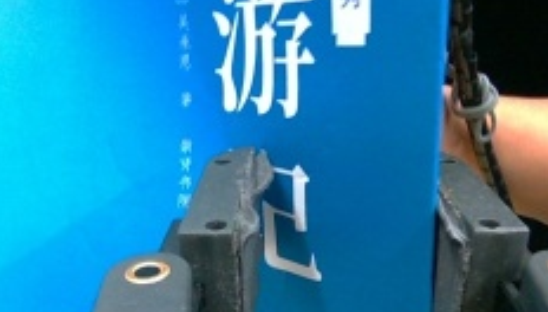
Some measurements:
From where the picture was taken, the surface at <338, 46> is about 134 mm away.
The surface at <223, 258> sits 78 mm from the camera.
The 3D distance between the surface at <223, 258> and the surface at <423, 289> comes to 44 mm.
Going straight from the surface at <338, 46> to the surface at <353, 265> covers 58 mm.
